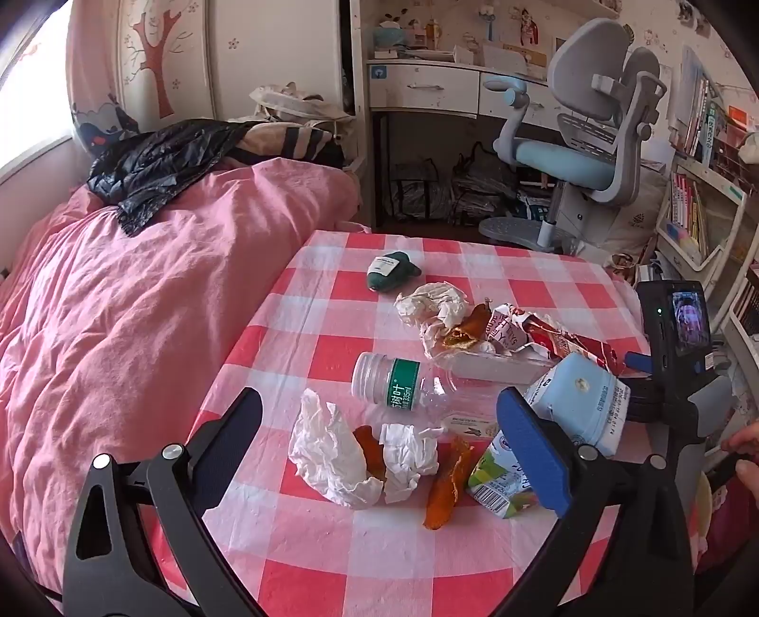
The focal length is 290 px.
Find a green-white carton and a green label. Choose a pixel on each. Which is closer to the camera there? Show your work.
Green-white carton: at (498, 482), depth ≈ 14.6 cm
Green label: at (394, 382), depth ≈ 20.2 cm
Compare the depths: 14.6 < 20.2
Closer to the camera: green-white carton
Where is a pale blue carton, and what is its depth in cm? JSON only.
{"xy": [581, 399], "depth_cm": 9.8}
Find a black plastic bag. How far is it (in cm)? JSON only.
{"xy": [152, 166], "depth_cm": 51.4}
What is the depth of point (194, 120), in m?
0.645
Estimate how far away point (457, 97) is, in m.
0.833
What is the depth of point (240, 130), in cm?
55.6
